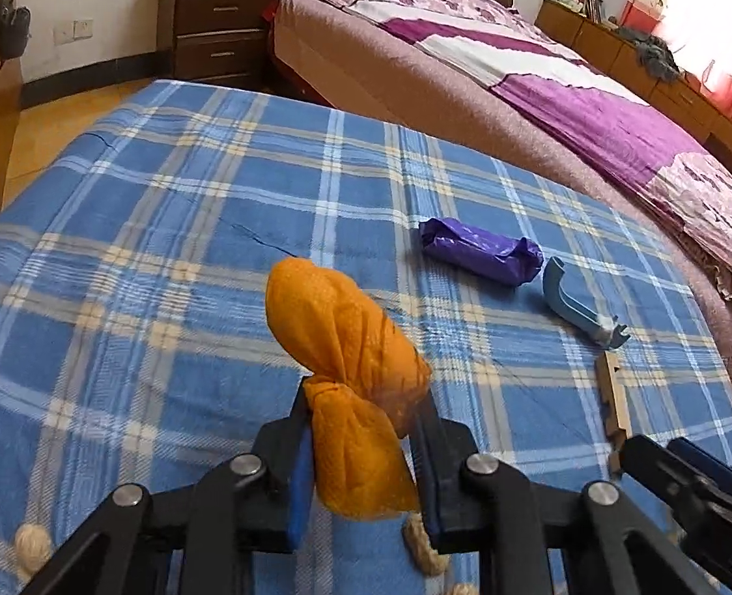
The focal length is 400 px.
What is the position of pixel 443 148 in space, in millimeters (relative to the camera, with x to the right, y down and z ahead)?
(68, -130, 329)

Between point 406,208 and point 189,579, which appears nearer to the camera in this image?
point 189,579

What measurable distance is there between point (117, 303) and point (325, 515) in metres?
0.128

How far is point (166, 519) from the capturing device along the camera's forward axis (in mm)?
62

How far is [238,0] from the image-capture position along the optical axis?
44.04 inches

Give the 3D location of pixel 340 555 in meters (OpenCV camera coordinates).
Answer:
(-0.009, 0.092, 0.122)

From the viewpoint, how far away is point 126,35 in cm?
118.6

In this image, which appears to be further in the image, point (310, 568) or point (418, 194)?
point (418, 194)

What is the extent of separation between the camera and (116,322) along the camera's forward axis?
5.98 inches

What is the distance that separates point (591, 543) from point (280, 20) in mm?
1619

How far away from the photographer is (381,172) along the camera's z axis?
275 mm

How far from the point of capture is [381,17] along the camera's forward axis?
3.423 ft

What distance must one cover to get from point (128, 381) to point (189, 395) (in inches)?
1.07

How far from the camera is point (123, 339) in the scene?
0.488 feet

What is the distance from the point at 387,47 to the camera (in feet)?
3.082

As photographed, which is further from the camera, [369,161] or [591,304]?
[369,161]

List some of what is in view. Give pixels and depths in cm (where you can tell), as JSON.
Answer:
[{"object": "blue plaid table", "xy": [147, 260], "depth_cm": 17.8}, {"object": "orange mesh bag", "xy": [352, 364]}]

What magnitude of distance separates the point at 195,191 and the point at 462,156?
0.741 ft
